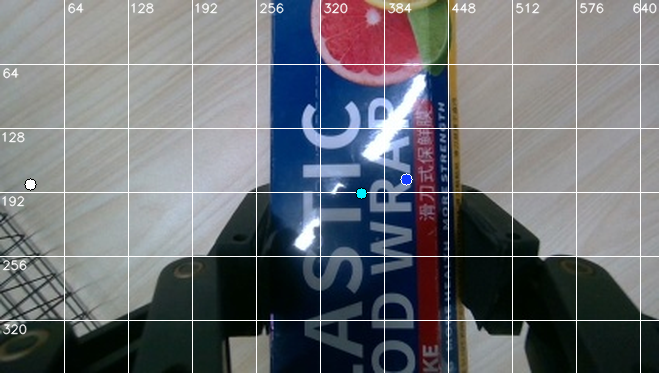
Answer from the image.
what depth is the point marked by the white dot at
Around 17.7 cm.
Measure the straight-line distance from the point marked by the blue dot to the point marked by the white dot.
Around 20.4 cm.
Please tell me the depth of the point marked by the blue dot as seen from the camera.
Around 7.2 cm.
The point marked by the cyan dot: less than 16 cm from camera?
Yep.
